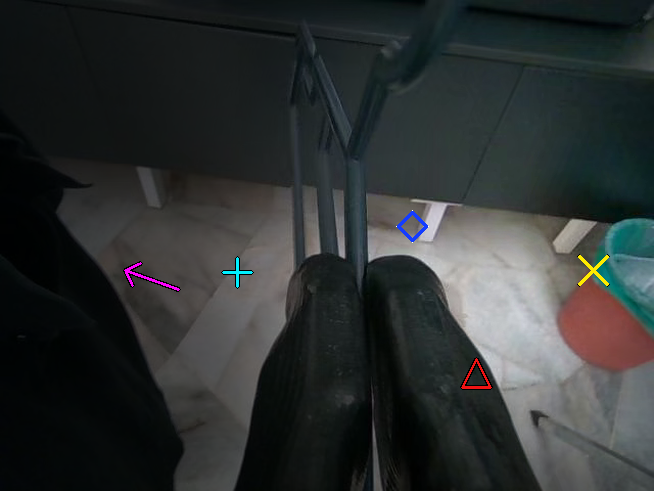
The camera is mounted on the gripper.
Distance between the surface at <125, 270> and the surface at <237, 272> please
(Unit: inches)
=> 10.4 inches
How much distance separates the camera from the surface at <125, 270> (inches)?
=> 38.7 inches
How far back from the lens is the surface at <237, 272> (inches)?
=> 39.4 inches
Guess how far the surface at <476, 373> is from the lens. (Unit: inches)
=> 2.4 inches
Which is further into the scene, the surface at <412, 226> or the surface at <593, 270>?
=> the surface at <412, 226>
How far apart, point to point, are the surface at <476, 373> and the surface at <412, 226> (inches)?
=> 43.3 inches
